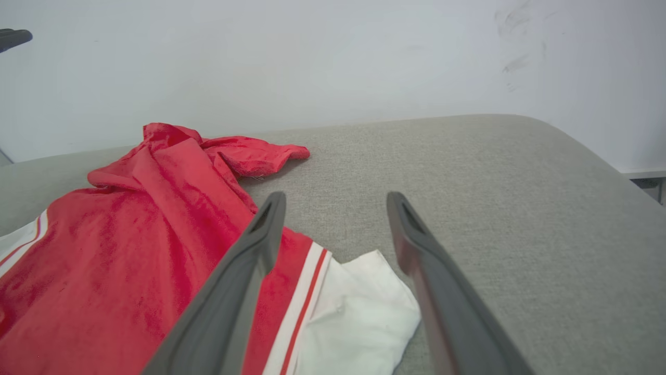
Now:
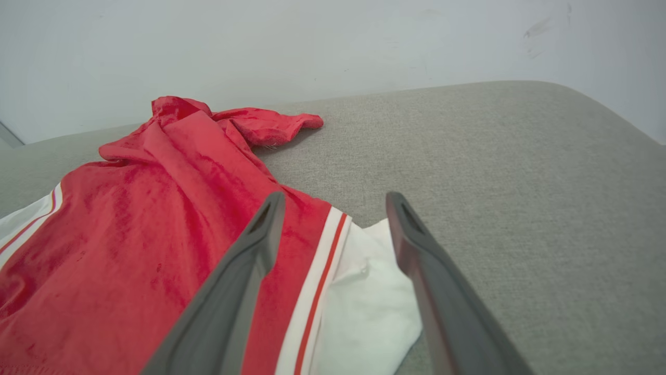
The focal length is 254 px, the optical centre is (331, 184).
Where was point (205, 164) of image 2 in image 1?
[192, 195]
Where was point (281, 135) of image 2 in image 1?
[268, 166]
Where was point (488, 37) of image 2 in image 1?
[469, 71]
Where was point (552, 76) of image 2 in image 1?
[530, 107]
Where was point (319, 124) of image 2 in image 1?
[306, 155]
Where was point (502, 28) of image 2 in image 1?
[481, 63]
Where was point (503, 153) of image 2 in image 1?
[479, 188]
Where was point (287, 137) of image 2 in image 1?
[274, 169]
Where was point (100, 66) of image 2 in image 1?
[94, 88]
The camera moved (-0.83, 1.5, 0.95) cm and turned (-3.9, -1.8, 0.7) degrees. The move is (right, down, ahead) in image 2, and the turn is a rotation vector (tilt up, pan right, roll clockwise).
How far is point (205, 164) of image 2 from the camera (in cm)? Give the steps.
Match in image 1: (192, 195)
Lens distortion: small
Without the rotation = (192, 195) rotated by (3.9, 1.8, -0.7) degrees = (202, 179)
Shift in y = 179 - 164 = 15 px
Pixels from centre = 179 - 184 = -5 px
Depth = (focal length * move down - pixels from centre * move ahead) / shift = (254 * 1.5 - (-5) * 0.95) / 15 = (381 - (-4.75)) / 15 = 385.75 / 15 = 25.7 cm
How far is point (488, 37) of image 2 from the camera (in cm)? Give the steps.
Match in image 1: (469, 71)
Lens distortion: small
Without the rotation = (469, 71) rotated by (3.9, 1.8, -0.7) degrees = (483, 45)
Shift in y = 45 - 37 = 8 px, too small to triangulate
Depth ≈ 47.5 cm
